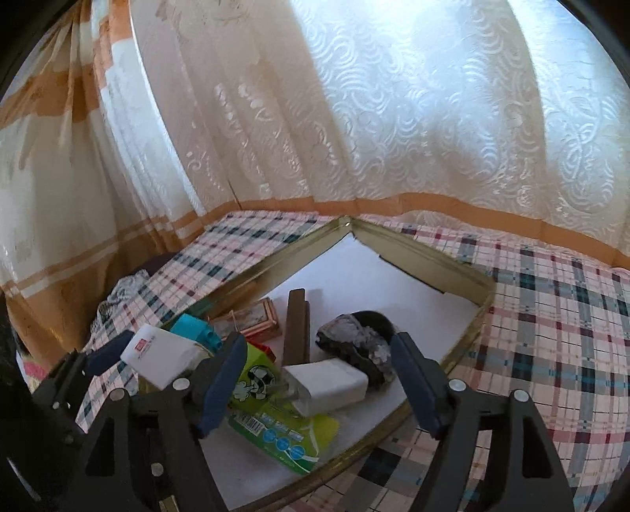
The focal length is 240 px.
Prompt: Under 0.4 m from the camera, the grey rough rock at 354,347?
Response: Yep.

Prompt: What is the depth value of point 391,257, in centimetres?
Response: Approximately 26.1 cm.

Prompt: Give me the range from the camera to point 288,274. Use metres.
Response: Approximately 0.279 m.

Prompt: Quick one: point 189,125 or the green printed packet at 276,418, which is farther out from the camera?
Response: Point 189,125.

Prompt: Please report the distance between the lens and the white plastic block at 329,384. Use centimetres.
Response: Approximately 13.8 cm.

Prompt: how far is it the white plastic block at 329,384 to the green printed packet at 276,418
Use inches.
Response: Approximately 1.7 in.

